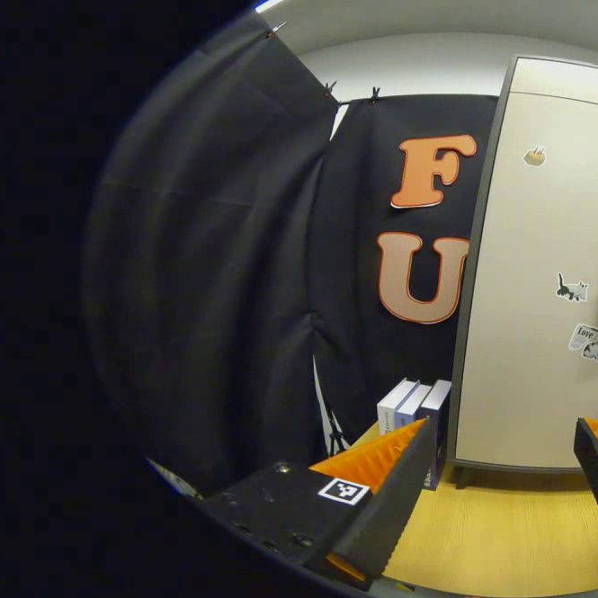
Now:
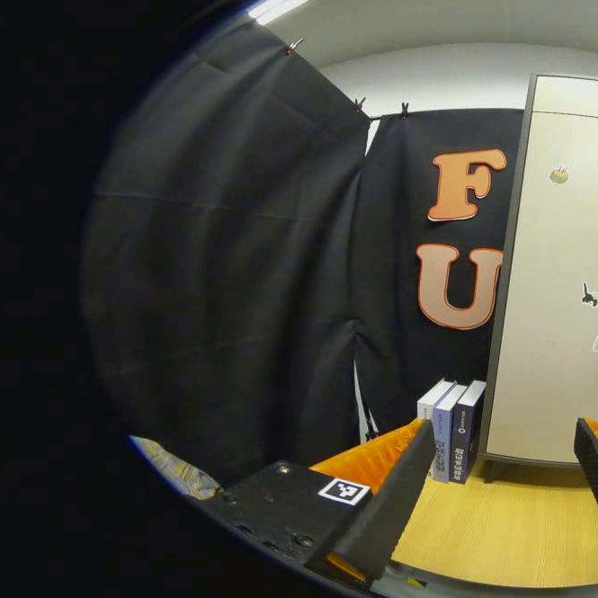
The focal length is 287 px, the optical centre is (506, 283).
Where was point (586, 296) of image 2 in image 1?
[562, 288]
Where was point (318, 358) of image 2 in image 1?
[276, 355]
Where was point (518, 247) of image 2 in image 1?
[486, 236]
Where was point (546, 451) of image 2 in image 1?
[519, 456]
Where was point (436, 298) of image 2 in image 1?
[398, 290]
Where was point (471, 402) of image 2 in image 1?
[436, 404]
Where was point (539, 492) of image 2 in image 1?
[515, 497]
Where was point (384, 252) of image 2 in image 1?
[344, 240]
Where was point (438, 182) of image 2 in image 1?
[403, 168]
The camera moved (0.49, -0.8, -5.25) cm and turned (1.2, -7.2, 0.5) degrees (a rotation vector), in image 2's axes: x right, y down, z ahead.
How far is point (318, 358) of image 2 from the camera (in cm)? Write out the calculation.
Same point in image 1: (276, 355)
Lens distortion: too large to triangulate
Depth ≈ 82.5 cm
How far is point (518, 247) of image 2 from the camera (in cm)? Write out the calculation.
Same point in image 1: (486, 236)
Lens distortion: too large to triangulate
Depth ≈ 49.9 cm
